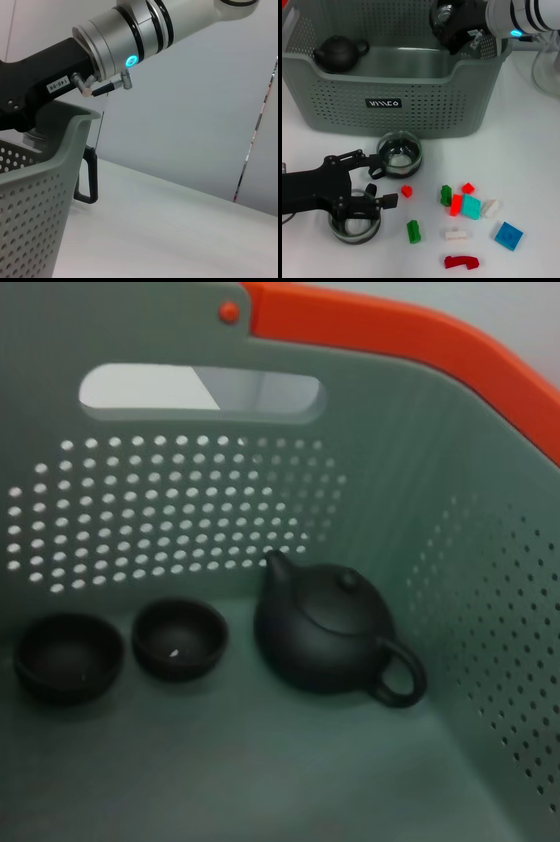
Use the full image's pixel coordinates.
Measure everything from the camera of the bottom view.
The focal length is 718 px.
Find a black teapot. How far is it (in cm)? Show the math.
Position in the image: (332, 634)
Edge pixels: (254, 613), (401, 643)
Apparent size = √((401 − 254)² + (643 − 613)²) = 150 px
Physical size ≈ 8.5 cm
Depth = focal length × physical size ÷ apparent size = 718 × 8.5 ÷ 150 = 40.7 cm
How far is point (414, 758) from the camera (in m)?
0.403
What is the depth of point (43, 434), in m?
0.297
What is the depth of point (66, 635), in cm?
36.4
